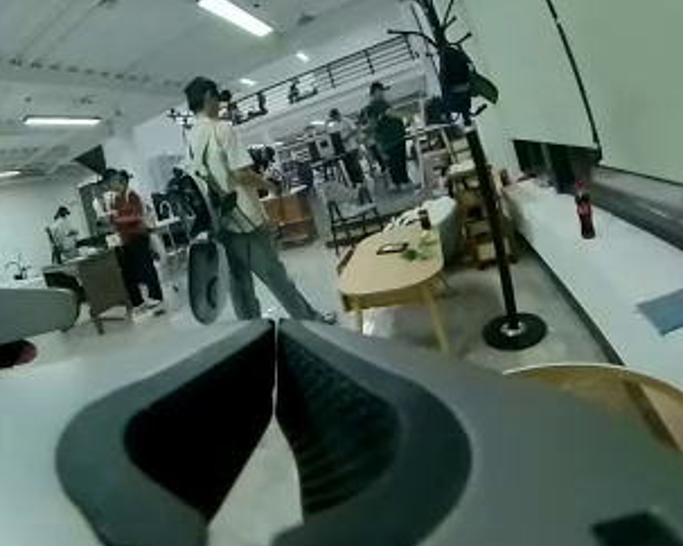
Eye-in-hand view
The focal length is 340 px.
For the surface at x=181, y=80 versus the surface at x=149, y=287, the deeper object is the surface at x=181, y=80.
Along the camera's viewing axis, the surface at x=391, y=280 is 5.0ft out.
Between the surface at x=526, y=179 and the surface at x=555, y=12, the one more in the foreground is the surface at x=555, y=12.
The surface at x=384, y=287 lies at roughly 4.9ft from the camera.
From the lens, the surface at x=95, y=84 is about 9.8ft away.
